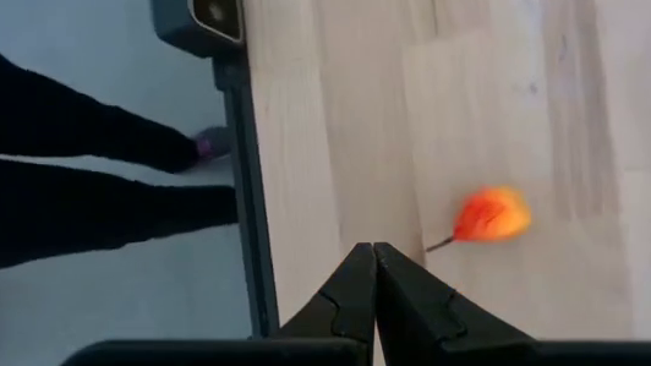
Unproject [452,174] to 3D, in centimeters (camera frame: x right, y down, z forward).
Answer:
(6.7, -0.4, 20.8)

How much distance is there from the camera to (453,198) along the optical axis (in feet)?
0.68

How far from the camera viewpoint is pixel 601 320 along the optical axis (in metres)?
0.19

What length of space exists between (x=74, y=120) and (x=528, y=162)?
2.329ft

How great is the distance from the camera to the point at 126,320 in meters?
1.12

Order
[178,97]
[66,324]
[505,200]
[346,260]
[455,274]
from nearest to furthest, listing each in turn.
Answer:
1. [346,260]
2. [505,200]
3. [455,274]
4. [178,97]
5. [66,324]

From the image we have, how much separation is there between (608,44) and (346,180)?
0.471ft

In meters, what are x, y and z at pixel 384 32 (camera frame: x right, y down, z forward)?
(0.033, -0.082, 0.218)

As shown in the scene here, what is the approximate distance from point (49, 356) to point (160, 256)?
1.864 feet

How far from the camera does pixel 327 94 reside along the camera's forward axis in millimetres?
229

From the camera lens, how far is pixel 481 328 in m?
0.06

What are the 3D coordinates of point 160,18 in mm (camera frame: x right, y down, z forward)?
(-82, -82, 199)

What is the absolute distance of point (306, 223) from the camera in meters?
0.23

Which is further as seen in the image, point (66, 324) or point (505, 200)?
point (66, 324)

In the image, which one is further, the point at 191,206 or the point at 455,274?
the point at 191,206

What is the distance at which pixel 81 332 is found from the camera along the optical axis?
3.880ft

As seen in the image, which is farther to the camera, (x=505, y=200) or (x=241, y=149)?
(x=241, y=149)

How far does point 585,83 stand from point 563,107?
14 mm

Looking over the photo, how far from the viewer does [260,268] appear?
24.8 centimetres

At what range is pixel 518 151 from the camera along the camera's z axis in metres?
0.20

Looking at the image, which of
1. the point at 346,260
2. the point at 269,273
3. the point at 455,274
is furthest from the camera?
the point at 269,273

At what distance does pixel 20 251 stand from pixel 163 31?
0.49 meters

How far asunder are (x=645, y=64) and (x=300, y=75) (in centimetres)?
17.1
